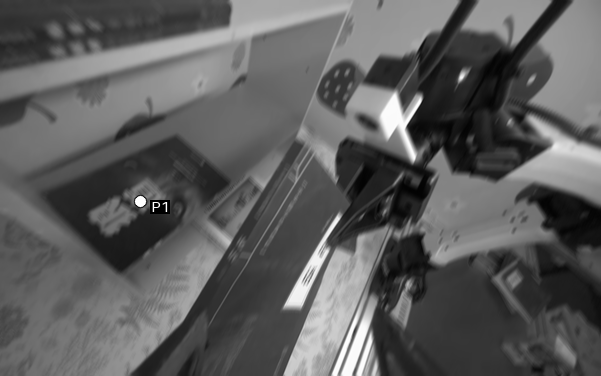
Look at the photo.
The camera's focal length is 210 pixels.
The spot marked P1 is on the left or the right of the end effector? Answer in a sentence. Aligning the TCP with the spot marked P1 requires a shift to the left.
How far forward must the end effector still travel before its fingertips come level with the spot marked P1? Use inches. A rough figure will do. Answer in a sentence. The axial distance from the jaws to the spot marked P1 is 10 inches.
